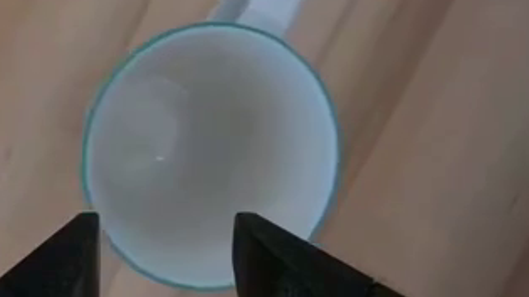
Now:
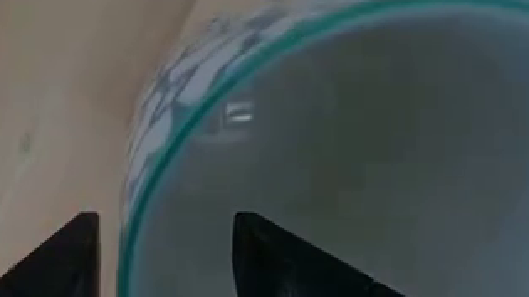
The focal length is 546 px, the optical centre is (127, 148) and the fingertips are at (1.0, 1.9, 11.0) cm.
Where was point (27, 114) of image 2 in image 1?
[10, 134]
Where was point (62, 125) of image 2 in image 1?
[33, 141]
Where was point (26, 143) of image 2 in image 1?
[7, 153]
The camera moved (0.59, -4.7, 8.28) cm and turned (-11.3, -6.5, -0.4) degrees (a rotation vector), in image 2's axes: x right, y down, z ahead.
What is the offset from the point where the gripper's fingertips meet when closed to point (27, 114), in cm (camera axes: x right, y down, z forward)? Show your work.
Same point in image 1: (10, 134)
Lens distortion: small
Without the rotation = (10, 134) rotated by (11.3, 6.5, 0.4) degrees = (72, 25)
Disparity in y = 25 − 114 = -89 px
Pixels from centre = 25 − 148 = -123 px
Depth = (focal length × move down − pixels from centre × move ahead) ÷ disparity = (546 × (-4.7) − (-123) × 8.28) ÷ (-89) = (-2566.2 − (-1018.44)) ÷ (-89) = -1547.76 ÷ (-89) = 17.4 cm
Right of the camera = (x − centre x) × depth ÷ focal length = (27 − 127) × 17.4 ÷ 546 = -3.2 cm
Down from the camera = (y − centre y) × depth ÷ focal length = (114 − 148) × 17.4 ÷ 546 = -1.1 cm
From the fingertips = (right, down, depth) − fingertips = (-3.2, -1.1, 17.4) − (1.0, 1.9, 11.0) = (-4.2, -3.0, 6.4) cm
Is that point where the fingertips would close? no
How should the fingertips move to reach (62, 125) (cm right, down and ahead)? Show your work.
Same point in image 1: (33, 141)
Lens distortion: small
Without the rotation = (33, 141) rotated by (11.3, 6.5, 0.4) degrees = (95, 32)
Disparity in y = 32 − 125 = -93 px
Pixels from centre = 32 − 148 = -116 px
Depth = (focal length × move down − pixels from centre × move ahead) ÷ disparity = (546 × (-4.7) − (-116) × 8.28) ÷ (-93) = (-2566.2 − (-960.48)) ÷ (-93) = -1605.72 ÷ (-93) = 17.3 cm
Right of the camera = (x − centre x) × depth ÷ focal length = (62 − 127) × 17.3 ÷ 546 = -2.1 cm
Down from the camera = (y − centre y) × depth ÷ focal length = (125 − 148) × 17.3 ÷ 546 = -0.7 cm
From the fingertips = (right, down, depth) − fingertips = (-2.1, -0.7, 17.3) − (1.0, 1.9, 11.0) = (-3.1, -2.6, 6.3) cm
Is that point where the fingertips would close? no
